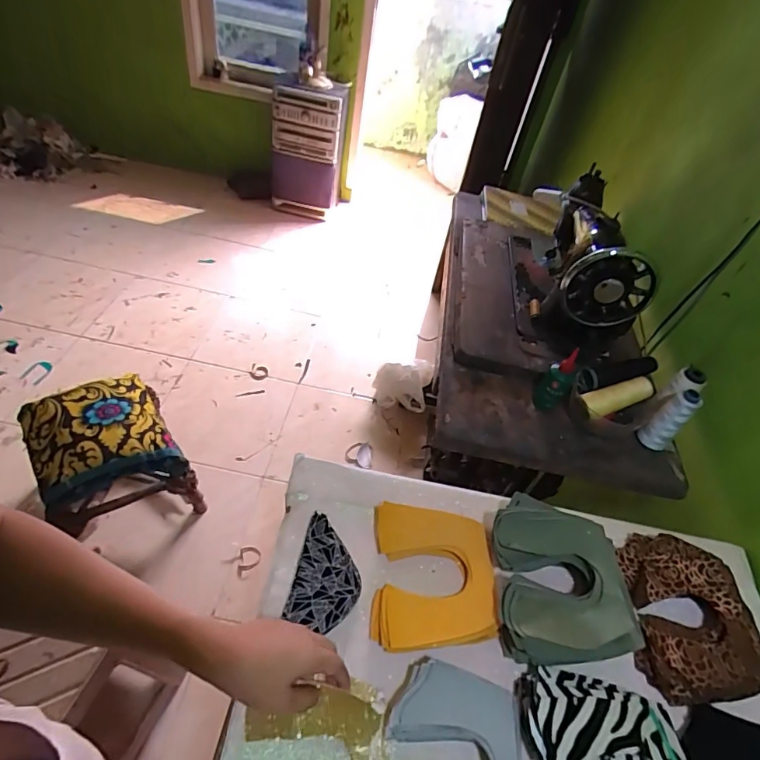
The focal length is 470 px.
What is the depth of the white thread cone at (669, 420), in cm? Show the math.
Endpoints: (644, 447), (699, 393)
Physical size ≈ 11.7 cm
Size in pixels = sqrt((699 - 644)^2 + (447 - 393)^2) = 77 px
Depth = focal length * physical size / size in pixels = 470 * 11.7 / 77 = 71.4 cm
